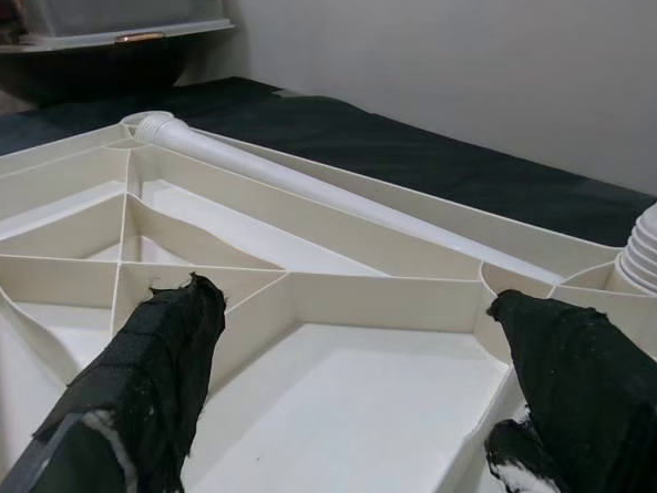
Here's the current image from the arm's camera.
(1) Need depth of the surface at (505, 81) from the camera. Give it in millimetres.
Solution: The surface at (505, 81) sits about 488 mm away.
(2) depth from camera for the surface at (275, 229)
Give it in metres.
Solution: Estimated at 0.340 m.
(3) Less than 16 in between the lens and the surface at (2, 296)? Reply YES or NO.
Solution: YES
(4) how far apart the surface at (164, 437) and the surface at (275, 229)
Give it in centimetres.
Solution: Close to 27.4 cm.
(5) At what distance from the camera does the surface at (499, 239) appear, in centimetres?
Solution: About 28.7 cm from the camera.
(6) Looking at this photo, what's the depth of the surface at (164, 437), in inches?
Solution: Approximately 2.8 in.
